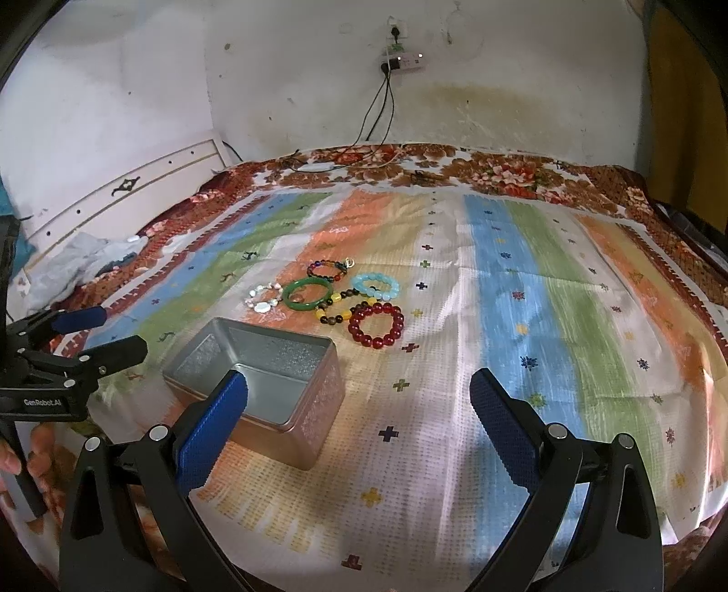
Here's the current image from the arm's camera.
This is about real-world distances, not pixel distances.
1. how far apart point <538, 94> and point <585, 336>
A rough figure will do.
The 3D distance between point <538, 94> and point <585, 336> comes to 1023 millimetres.
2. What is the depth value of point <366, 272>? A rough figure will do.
Measured from the camera, point <366, 272> is 432 millimetres away.
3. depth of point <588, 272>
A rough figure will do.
The range from the camera to point <588, 272> is 386 millimetres.
